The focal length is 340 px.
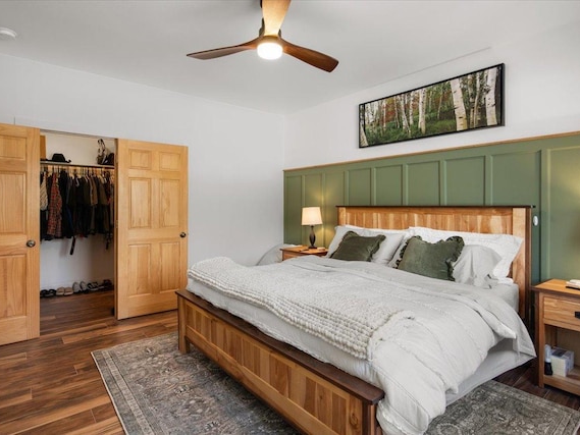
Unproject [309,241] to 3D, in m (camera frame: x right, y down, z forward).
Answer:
(0.28, 0.36, 5.00)

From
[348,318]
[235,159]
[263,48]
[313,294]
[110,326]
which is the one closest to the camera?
[348,318]

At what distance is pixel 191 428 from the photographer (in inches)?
76.1

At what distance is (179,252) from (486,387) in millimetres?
3382

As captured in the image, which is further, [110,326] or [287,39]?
[110,326]

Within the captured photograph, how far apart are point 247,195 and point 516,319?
3669 millimetres

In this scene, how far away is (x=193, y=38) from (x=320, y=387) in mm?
2869

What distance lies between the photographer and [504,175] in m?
3.05

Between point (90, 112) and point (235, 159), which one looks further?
point (235, 159)

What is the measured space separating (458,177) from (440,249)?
0.96 m

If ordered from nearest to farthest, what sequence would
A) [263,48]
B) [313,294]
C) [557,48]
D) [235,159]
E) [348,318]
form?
[348,318]
[313,294]
[263,48]
[557,48]
[235,159]

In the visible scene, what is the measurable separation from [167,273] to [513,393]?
3536 millimetres

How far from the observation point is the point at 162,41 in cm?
296

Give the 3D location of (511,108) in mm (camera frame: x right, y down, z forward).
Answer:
(1963, -968, 3045)

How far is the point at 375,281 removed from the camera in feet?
8.10

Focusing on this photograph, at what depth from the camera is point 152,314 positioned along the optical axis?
13.1 ft

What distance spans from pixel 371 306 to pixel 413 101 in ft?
9.12

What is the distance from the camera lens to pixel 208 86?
4.07 m

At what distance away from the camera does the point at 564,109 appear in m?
2.76

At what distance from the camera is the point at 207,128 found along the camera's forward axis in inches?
182

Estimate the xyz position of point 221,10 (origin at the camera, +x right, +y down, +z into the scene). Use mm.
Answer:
(-507, -1534, 2508)

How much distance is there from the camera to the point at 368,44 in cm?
305
